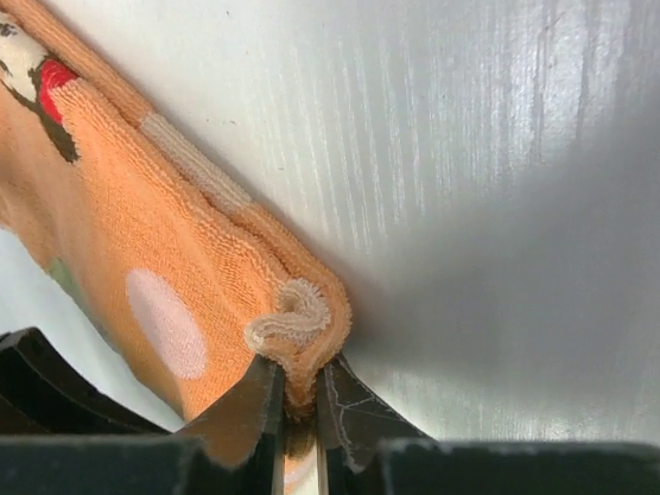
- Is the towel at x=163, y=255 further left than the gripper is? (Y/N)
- Y
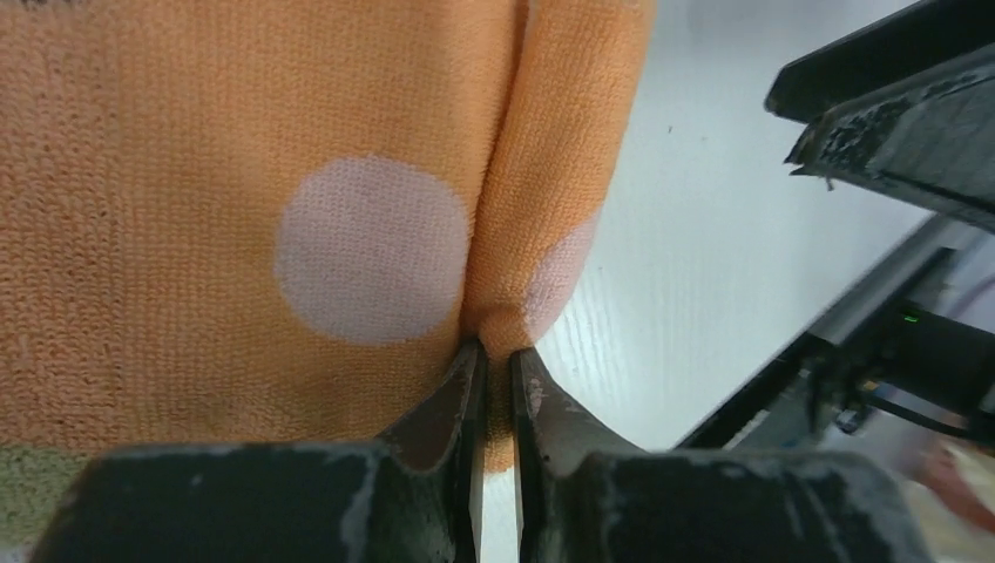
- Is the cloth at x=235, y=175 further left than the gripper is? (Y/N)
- Y
